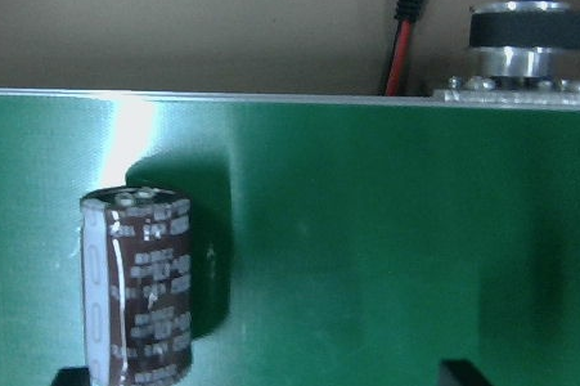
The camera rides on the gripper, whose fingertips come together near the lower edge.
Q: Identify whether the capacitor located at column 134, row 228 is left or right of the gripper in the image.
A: For the capacitor located at column 134, row 228, it's left.
